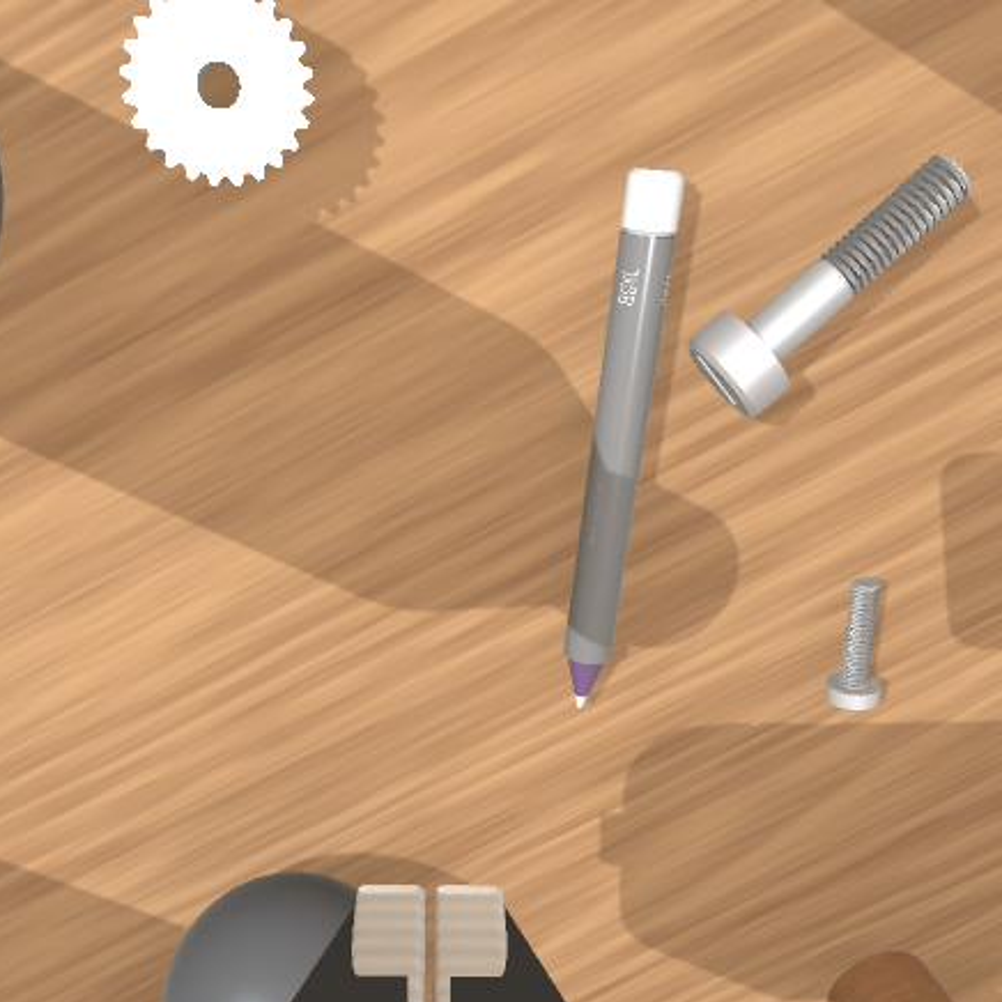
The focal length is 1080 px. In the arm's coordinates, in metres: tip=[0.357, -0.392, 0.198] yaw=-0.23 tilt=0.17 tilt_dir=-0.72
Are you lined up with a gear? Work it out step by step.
Gear: at (180, 104)
Going straight down, the gripper lands at: (353, 579)
Offset right in the image: about -0.025 m
Offset up in the image: about 0.086 m
Image right, in the arm's axes = (cos(yaw), sin(yaw)) = (cos(-0.23), sin(-0.23)) = (0.974, -0.228)
Image up, in the arm's axes = (-sin(yaw), cos(yaw)) = (0.228, 0.974)
Move = offset right * image right + offset up * image up = -0.025 * (0.974, -0.228) + 0.086 * (0.228, 0.974) = (-0.005, 0.089) m
Goal = tip + move = (0.357, -0.392) + (-0.005, 0.089) = (0.352, -0.303) m
Length of the move = sqrt((-0.005)^2 + 0.089^2) = 0.089 m
Lined up (within 0.02 m)? 0.089 >= 0.02, so no
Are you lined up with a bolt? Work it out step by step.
Bolt: at (821, 290)
Going straight down, the gripper lands at: (353, 579)
Offset right in the image: about 0.084 m
Offset up in the image: about 0.058 m
Image right, in the arm's axes = (cos(yaw), sin(yaw)) = (cos(-0.23), sin(-0.23)) = (0.974, -0.228)
Image up, in the arm's axes = (-sin(yaw), cos(yaw)) = (0.228, 0.974)
Move = offset right * image right + offset up * image up = 0.084 * (0.974, -0.228) + 0.058 * (0.228, 0.974) = (0.095, 0.037) m
Goal = tip + move = (0.357, -0.392) + (0.095, 0.037) = (0.452, -0.355) m
Length of the move = sqrt(0.095^2 + 0.037^2) = 0.102 m
Lined up (within 0.02 m)? 0.102 >= 0.02, so no
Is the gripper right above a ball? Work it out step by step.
Ball: at (244, 975)
Going straight down, the gripper lands at: (353, 579)
Offset right in the image: about -0.024 m
Offset up in the image: about -0.063 m
Image right, in the arm's axes = (cos(yaw), sin(yaw)) = (cos(-0.23), sin(-0.23)) = (0.974, -0.228)
Image up, in the arm's axes = (-sin(yaw), cos(yaw)) = (0.228, 0.974)
Move = offset right * image right + offset up * image up = -0.024 * (0.974, -0.228) + (-0.063) * (0.228, 0.974) = (-0.038, -0.056) m
Goal = tip + move = (0.357, -0.392) + (-0.038, -0.056) = (0.319, -0.448) m
Length of the move = sqrt((-0.038)^2 + (-0.056)^2) = 0.068 m
Lined up (within 0.02 m)? 0.068 >= 0.02, so no
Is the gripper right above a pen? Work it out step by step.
Pen: at (621, 417)
Going straight down, the gripper lands at: (353, 579)
Offset right in the image: about 0.050 m
Offset up in the image: about 0.034 m
Image right, in the arm's axes = (cos(yaw), sin(yaw)) = (cos(-0.23), sin(-0.23)) = (0.974, -0.228)
Image up, in the arm's axes = (-sin(yaw), cos(yaw)) = (0.228, 0.974)
Move = offset right * image right + offset up * image up = 0.050 * (0.974, -0.228) + 0.034 * (0.228, 0.974) = (0.056, 0.022) m
Goal = tip + move = (0.357, -0.392) + (0.056, 0.022) = (0.413, -0.370) m
Length of the move = sqrt(0.056^2 + 0.022^2) = 0.060 m
Lined up (within 0.02 m)? 0.060 >= 0.02, so no
